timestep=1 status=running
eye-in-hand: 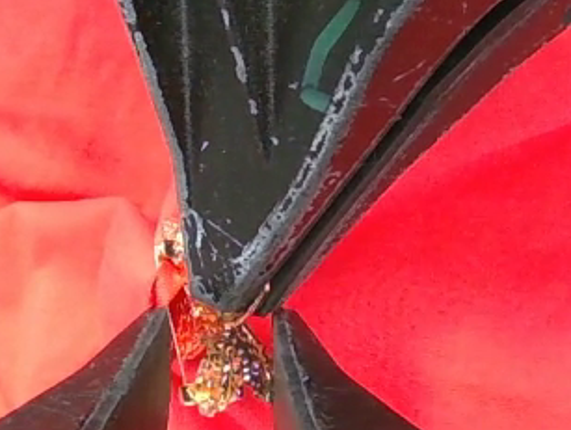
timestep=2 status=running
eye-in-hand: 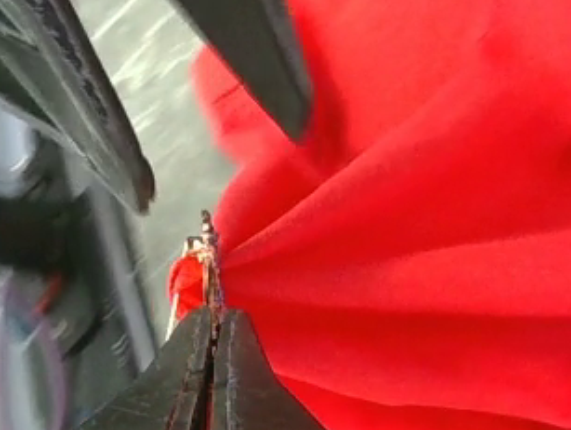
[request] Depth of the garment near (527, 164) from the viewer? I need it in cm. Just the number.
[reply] 25.9
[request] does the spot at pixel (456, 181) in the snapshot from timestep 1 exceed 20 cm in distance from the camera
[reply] yes
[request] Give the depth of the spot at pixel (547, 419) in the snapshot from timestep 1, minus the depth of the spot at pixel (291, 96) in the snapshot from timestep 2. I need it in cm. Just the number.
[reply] 7.5
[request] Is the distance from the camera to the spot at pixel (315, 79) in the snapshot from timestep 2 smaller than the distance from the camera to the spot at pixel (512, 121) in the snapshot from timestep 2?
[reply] no
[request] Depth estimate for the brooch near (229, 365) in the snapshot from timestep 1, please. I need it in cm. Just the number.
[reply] 14.3
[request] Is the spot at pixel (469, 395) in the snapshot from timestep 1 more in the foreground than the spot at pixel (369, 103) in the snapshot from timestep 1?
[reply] no
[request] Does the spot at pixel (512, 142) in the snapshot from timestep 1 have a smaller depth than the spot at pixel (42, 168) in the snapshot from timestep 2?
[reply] yes
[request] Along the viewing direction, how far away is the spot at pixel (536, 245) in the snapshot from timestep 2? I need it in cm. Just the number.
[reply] 24.7
